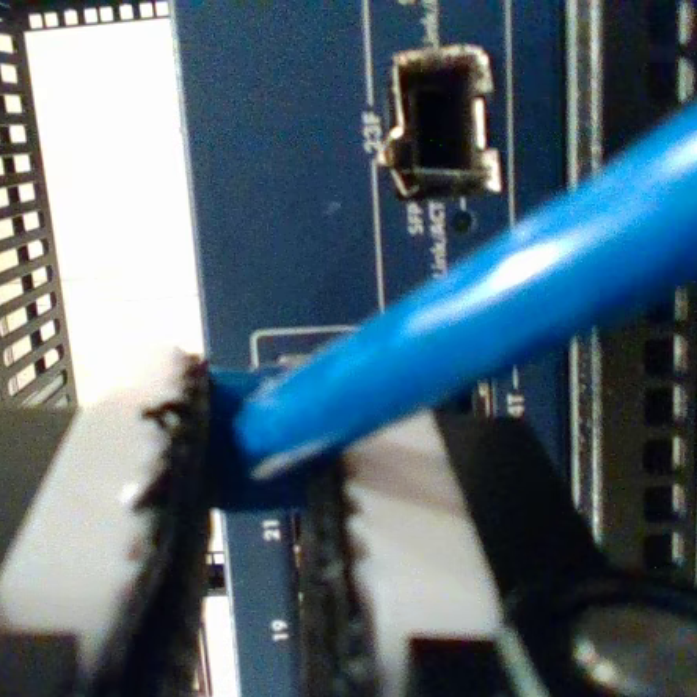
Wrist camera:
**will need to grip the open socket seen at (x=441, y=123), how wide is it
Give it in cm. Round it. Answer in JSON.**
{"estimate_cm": 1}

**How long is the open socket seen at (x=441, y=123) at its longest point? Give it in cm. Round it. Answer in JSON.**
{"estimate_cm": 2}

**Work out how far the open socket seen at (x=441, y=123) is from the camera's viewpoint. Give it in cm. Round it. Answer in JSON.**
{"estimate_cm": 11}

